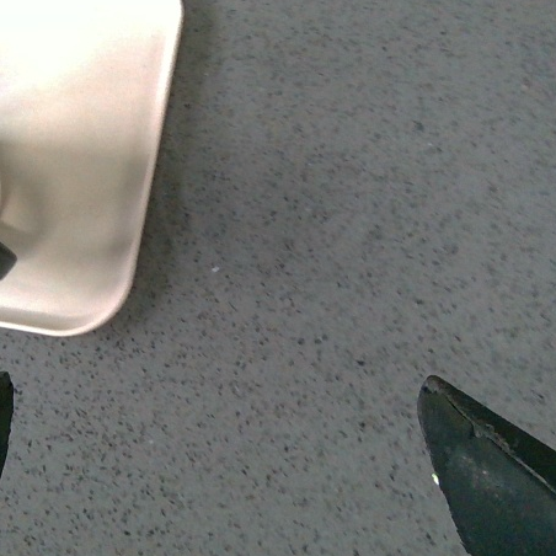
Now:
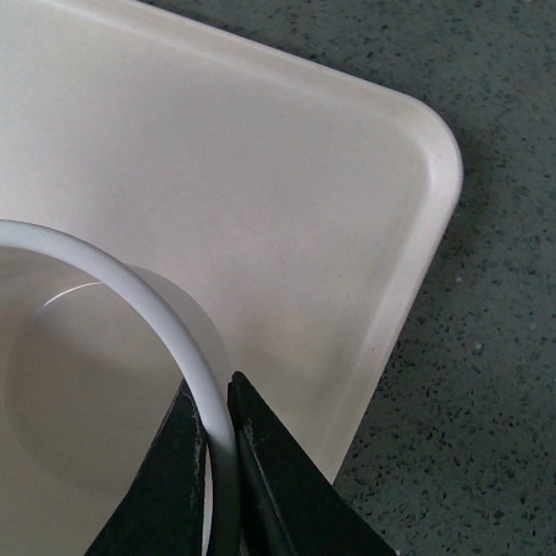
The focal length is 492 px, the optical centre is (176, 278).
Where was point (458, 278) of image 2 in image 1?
[205, 74]
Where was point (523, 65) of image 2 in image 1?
out of view
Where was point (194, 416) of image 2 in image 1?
on the gripper
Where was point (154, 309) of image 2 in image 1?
moved
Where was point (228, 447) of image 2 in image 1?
on the gripper
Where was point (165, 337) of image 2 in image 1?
moved
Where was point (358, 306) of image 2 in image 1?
[142, 108]
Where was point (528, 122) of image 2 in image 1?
out of view
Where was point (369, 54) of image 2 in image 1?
out of view
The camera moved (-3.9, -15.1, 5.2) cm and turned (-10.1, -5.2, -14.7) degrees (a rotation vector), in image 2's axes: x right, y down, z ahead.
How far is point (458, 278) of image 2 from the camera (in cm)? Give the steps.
In image 1: (205, 74)
Lens distortion: small
With the camera's turn undone = (205, 74) rotated by (10.1, 5.2, 14.7) degrees = (323, -18)
Shift in y = -18 - 278 = -296 px
Pixels from centre = -18 - 278 = -296 px
Depth = (focal length * move down - pixels from centre * move ahead) / shift = (492 * (-15.1) - (-296) * 5.2) / (-296) = (-7429.2 - (-1539.2)) / (-296) = -5890 / (-296) = 19.9 cm
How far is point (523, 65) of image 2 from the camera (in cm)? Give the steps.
In image 1: out of view, so can't triangulate
Depth by eye: about 20.2 cm
